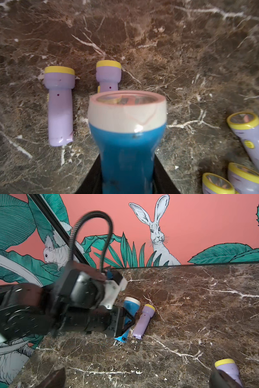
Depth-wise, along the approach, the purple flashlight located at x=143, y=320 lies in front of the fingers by thirty-six centimetres.
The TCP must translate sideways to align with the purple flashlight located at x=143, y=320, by two centimetres to the right.
